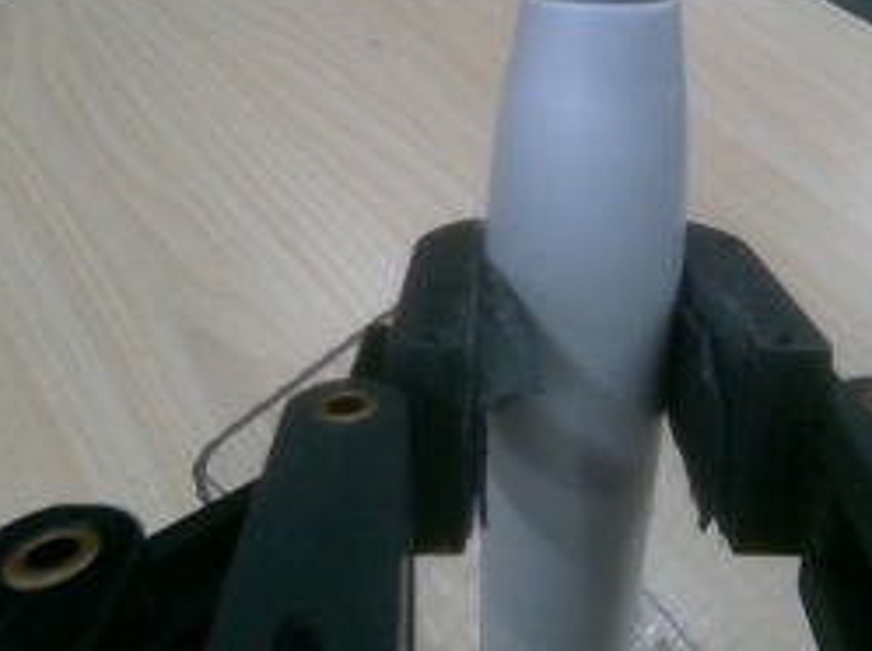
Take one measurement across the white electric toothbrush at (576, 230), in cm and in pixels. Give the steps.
True size ≈ 2.3 cm
Opposite edges: (488, 229), (684, 232)
Size in pixels = √((684 - 488)² + (232 - 229)²) = 196 px
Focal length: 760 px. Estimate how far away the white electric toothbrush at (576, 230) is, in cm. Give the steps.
Depth = focal length · true size / size in pixels = 760 · 2.3 / 196 = 8.9 cm
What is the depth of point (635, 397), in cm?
9.3
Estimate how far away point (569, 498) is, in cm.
9.7
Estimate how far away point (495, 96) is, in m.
0.368
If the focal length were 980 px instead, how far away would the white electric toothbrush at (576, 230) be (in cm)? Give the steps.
Depth = focal length · true size / size in pixels = 980 · 2.3 / 196 = 11.5 cm
